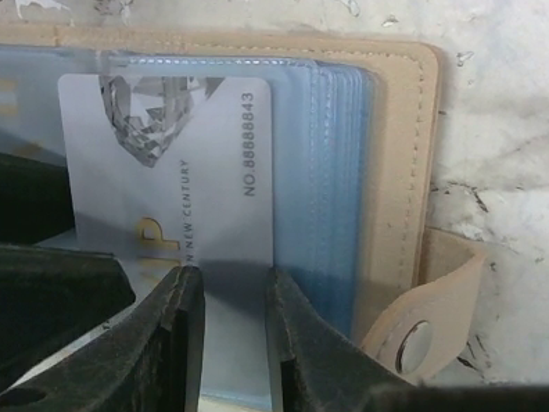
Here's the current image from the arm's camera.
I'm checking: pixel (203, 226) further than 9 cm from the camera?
Yes.
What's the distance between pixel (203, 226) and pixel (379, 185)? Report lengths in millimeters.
45 mm.
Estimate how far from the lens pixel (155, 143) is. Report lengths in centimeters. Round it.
15 cm.
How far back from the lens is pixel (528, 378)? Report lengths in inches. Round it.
5 in.
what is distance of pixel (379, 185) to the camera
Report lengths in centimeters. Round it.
14 cm.
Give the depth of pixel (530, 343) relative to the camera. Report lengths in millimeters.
136 mm.
